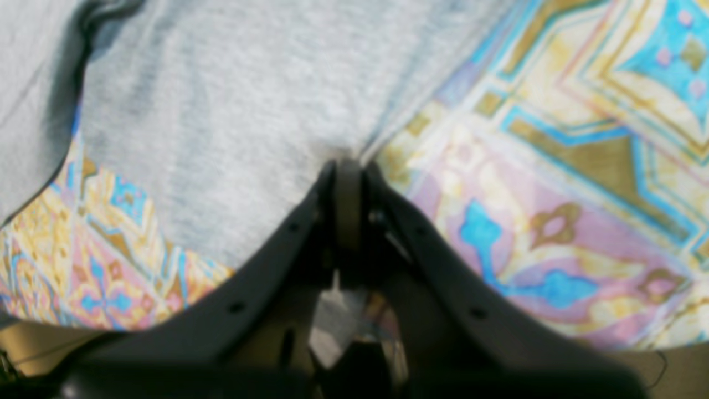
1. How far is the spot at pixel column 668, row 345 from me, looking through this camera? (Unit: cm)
9.3 centimetres
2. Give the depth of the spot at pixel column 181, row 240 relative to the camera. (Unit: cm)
15.5 centimetres
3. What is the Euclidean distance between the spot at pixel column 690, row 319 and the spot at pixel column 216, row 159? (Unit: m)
0.178 metres
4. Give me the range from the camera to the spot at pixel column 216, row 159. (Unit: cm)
13.5 centimetres
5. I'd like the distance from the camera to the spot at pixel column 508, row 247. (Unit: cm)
10.2 centimetres
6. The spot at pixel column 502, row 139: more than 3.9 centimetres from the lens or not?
Yes
